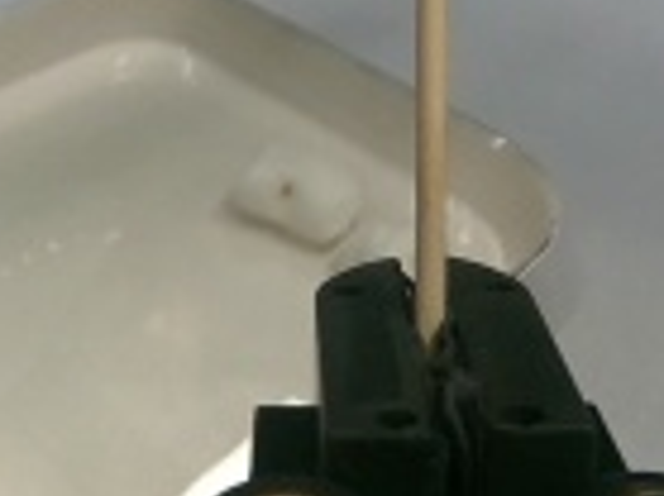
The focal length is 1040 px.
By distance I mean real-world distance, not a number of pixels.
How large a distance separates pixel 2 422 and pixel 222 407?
4.2 centimetres

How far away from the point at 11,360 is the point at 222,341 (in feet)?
0.139

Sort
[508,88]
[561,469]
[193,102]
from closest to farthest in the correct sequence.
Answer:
[561,469] → [193,102] → [508,88]

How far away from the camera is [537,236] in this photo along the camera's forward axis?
0.766 ft

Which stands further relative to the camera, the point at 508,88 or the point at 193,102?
the point at 508,88

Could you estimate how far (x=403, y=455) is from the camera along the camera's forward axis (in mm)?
77

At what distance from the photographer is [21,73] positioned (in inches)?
10.81

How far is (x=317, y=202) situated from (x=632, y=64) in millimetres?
124

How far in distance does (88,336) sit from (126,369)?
1.2cm

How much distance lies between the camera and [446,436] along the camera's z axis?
80 mm

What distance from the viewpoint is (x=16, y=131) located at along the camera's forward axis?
0.261m

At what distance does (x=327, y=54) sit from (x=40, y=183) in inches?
3.12

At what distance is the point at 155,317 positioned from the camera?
0.716 ft

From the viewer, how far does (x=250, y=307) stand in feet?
0.732

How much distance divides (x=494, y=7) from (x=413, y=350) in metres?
0.262

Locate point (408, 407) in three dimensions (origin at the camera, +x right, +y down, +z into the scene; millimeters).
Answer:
(6, 13, 82)

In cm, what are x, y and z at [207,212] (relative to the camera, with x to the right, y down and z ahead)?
(-2.9, -0.8, 24.5)

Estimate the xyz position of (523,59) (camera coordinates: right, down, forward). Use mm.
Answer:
(57, -56, 313)

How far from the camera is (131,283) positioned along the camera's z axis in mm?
225

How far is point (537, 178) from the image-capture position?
23.9 centimetres

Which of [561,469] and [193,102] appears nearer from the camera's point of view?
[561,469]

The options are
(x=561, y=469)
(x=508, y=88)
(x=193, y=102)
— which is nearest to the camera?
(x=561, y=469)
